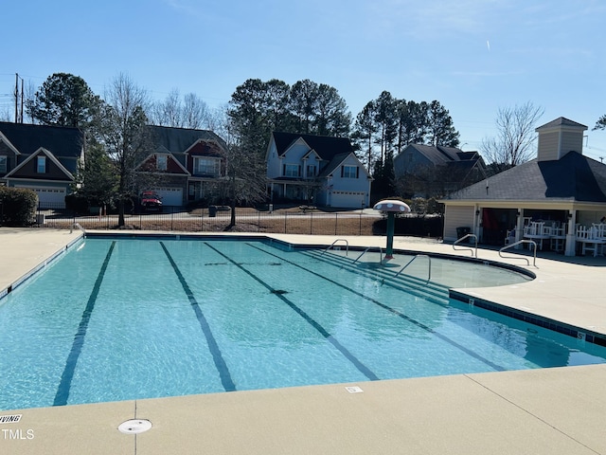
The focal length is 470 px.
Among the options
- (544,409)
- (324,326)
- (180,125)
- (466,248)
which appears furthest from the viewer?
(180,125)

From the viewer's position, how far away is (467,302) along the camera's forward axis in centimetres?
1002

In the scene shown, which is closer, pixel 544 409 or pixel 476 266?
pixel 544 409

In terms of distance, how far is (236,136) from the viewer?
2962cm

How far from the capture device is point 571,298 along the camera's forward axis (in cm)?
979

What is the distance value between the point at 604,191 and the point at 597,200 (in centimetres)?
156

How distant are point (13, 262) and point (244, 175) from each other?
17280mm

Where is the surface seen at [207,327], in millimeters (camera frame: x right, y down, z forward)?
(-1685, 1769, 8367)

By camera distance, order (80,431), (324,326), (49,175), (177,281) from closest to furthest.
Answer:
(80,431), (324,326), (177,281), (49,175)

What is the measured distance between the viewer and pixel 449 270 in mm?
15656

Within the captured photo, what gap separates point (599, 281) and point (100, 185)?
28058mm

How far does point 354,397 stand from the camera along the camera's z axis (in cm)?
439

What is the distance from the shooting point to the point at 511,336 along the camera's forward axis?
26.9 feet

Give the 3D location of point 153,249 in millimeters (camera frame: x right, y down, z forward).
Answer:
(-6065, 905, 19219)

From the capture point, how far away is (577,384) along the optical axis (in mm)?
4969

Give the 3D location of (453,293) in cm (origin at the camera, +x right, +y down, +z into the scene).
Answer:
(333, 146, 1048)

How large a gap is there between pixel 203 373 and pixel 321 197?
41.2 m

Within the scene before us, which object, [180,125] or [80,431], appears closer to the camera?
[80,431]

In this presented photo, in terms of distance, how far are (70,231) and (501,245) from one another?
2078 centimetres

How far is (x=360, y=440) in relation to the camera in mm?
3525

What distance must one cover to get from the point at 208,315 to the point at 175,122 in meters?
53.3

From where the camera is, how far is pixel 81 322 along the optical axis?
27.5 ft

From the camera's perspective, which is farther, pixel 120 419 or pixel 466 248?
pixel 466 248
